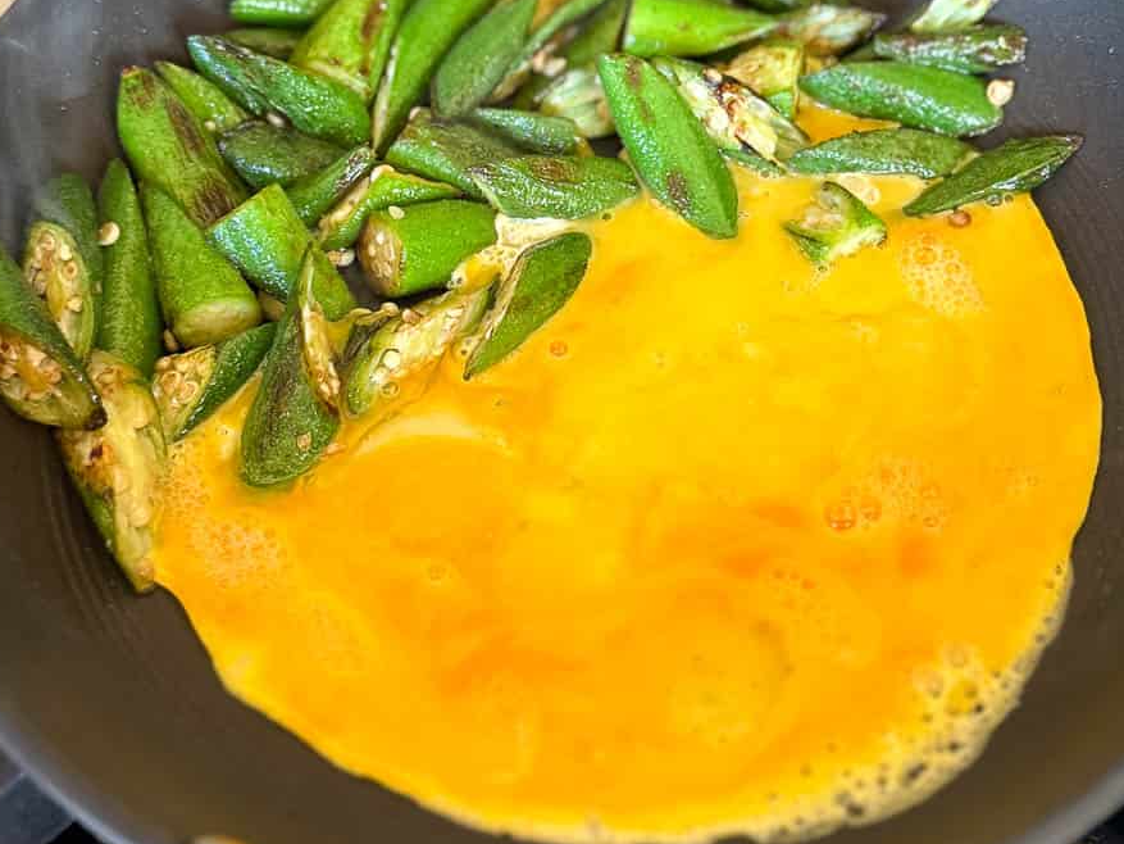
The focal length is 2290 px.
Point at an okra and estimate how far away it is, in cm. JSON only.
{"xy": [514, 171], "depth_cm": 52.3}
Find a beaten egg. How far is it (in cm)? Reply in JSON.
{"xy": [676, 536], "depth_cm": 48.3}
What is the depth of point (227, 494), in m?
0.487
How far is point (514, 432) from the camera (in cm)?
50.3
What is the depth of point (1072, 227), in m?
0.521
